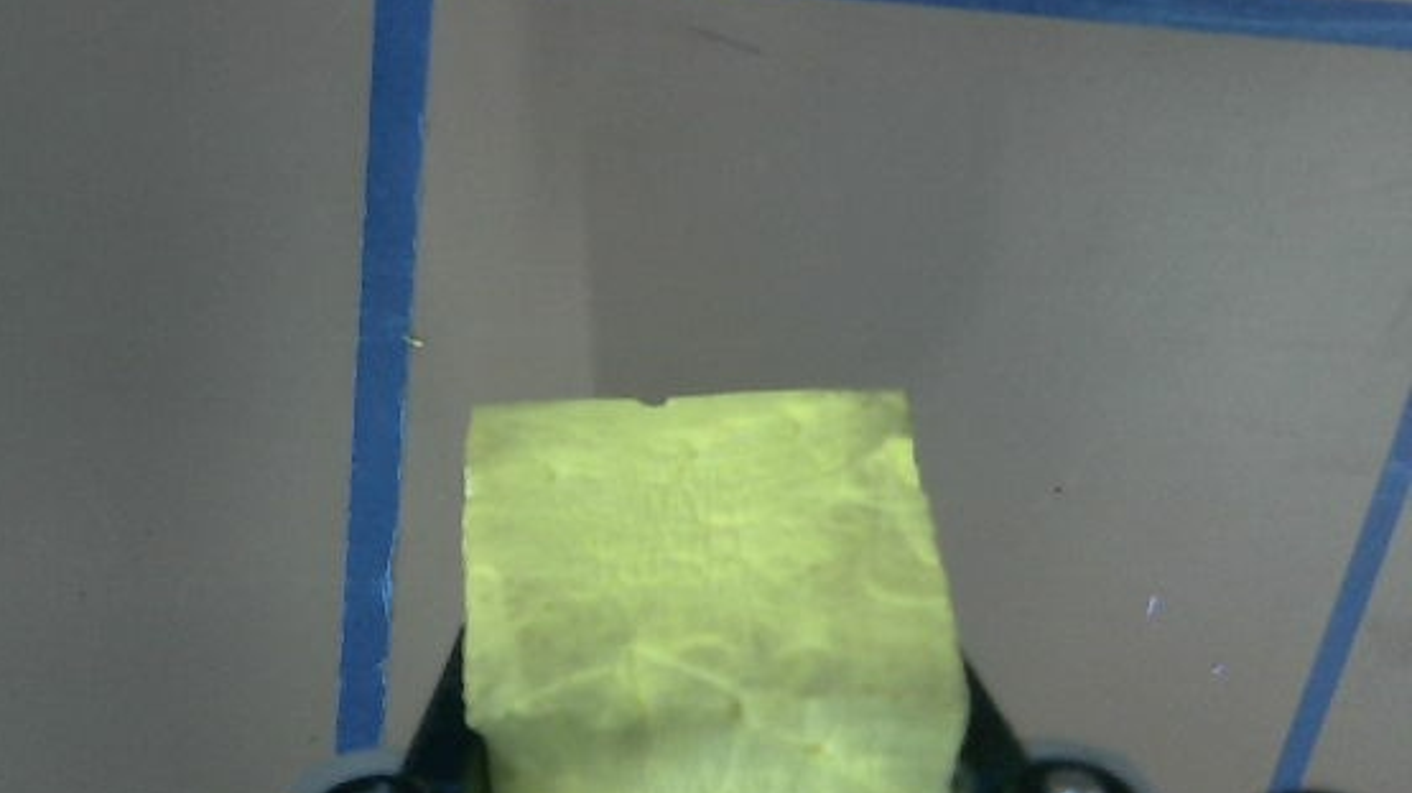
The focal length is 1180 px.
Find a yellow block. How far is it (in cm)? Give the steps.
Position in the image: (717, 674)
Edges: (467, 629), (954, 629)
Span in the image = 954 - 467 = 487 px
Real span ~ 5.2 cm
Distance from the camera = focal length * real span / span in the image = 1180 * 5.2 / 487 = 12.6 cm
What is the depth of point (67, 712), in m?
0.236
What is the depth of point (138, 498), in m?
0.224
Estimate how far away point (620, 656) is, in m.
0.125
